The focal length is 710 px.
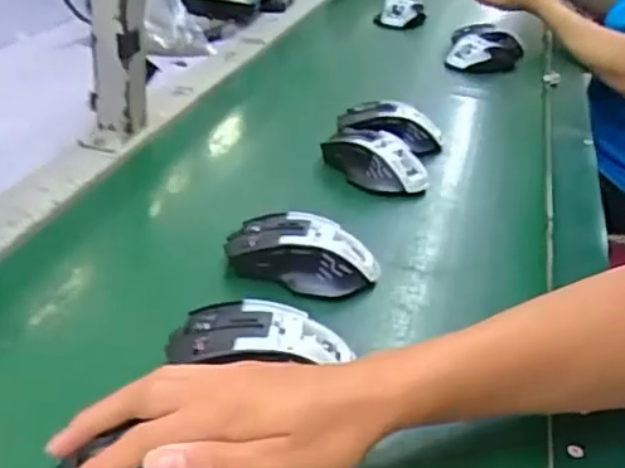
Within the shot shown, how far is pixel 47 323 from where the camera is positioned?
0.52m

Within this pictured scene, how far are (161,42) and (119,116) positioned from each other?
11.15 inches

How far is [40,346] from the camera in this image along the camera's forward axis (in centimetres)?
50.6

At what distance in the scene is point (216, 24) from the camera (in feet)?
3.40

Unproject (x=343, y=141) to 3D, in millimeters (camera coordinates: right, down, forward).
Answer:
(31, -91, 703)

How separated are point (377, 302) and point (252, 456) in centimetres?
22.8

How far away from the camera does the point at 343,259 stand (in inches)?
20.74

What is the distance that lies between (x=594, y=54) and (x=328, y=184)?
24.58 inches

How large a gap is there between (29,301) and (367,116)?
399mm

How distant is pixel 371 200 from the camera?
0.66 meters

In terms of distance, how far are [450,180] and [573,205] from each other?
0.417 ft

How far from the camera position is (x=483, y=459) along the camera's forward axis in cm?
41.3

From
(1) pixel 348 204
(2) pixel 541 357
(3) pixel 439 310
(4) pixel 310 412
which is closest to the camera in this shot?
(4) pixel 310 412

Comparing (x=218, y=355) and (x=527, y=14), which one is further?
(x=527, y=14)

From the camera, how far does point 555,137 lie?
0.83 meters

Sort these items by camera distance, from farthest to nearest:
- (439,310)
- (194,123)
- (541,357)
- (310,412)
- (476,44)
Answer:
(476,44), (194,123), (439,310), (541,357), (310,412)

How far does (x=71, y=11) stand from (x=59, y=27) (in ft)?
0.11

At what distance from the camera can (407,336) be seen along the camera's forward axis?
0.51 m

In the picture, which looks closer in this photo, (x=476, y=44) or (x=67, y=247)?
(x=67, y=247)

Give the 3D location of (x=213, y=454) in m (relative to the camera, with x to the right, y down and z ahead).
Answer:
(-0.045, 0.100, 0.322)

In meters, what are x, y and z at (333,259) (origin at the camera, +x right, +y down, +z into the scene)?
(0.015, 0.019, 0.524)

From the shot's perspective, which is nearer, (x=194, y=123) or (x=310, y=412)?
(x=310, y=412)

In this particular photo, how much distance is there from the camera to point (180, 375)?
0.37 metres
